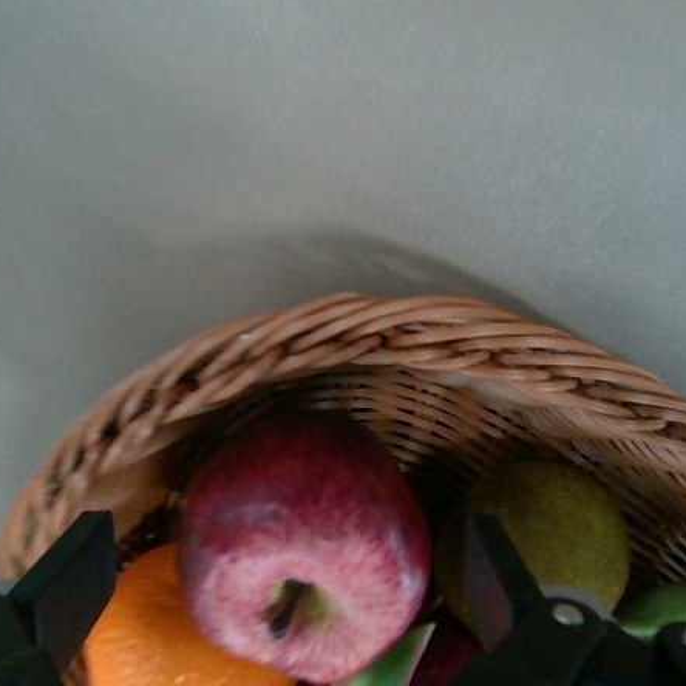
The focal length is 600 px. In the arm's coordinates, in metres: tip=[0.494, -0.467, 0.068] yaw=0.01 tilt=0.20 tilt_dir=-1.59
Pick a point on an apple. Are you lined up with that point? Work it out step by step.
Apple: pixel (308, 550)
Going straight down, the gripper lands at: (290, 548)
Offset right in the picture ≈ 0.005 m
Offset up in the picture ≈ 0.008 m
Picture right, in the arm's axes = (cos(yaw), sin(yaw)) = (cos(0.01), sin(0.01)) = (1.000, 0.010)
Picture up, in the arm's axes = (-sin(yaw), cos(yaw)) = (-0.010, 1.000)
Move = offset right × picture right + offset up × picture up = 0.005 × (1.000, 0.010) + 0.008 × (-0.010, 1.000) = (0.005, 0.008) m
Target = tip + move = (0.494, -0.467) + (0.005, 0.008) = (0.499, -0.459) m
Distance to move = √(0.005² + 0.008²) = 0.009 m
Lined up (within 0.02 m)? 0.009 < 0.02, so yes
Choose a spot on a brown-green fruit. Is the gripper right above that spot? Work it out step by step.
Brown-green fruit: pixel (564, 522)
Going straight down, the gripper lands at: (290, 548)
Offset right in the picture ≈ 0.087 m
Offset up in the picture ≈ -0.014 m (measured parallel to the ground, though from here the point appears above the landing spot)
Picture right, in the arm's axes = (cos(yaw), sin(yaw)) = (cos(0.01), sin(0.01)) = (1.000, 0.010)
Picture up, in the arm's axes = (-sin(yaw), cos(yaw)) = (-0.010, 1.000)
Move = offset right × picture right + offset up × picture up = 0.087 × (1.000, 0.010) + (-0.014) × (-0.010, 1.000) = (0.087, -0.013) m
Target = tip + move = (0.494, -0.467) + (0.087, -0.013) = (0.581, -0.480) m
Distance to move = √(0.087² + (-0.013)²) = 0.088 m
Lined up (within 0.02 m)? 0.088 ≥ 0.02, so no
